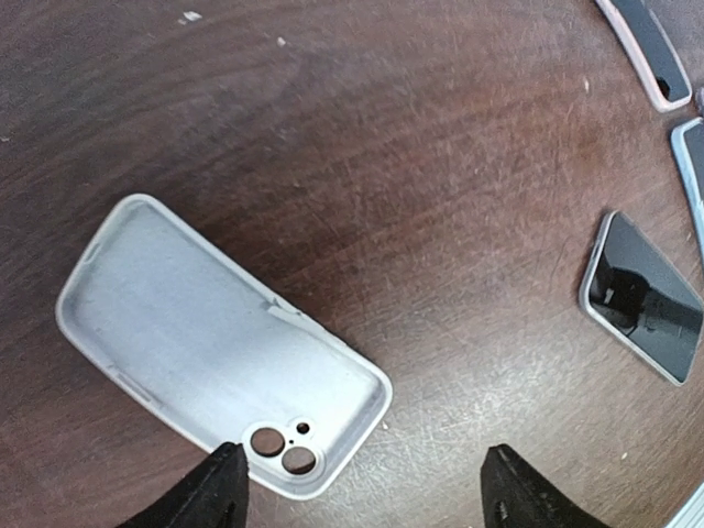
The distance from the gripper fingertips to the phone at pixel [634, 292] is what in cm? Roughly is fine. Answer in JSON.
=> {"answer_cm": 21}
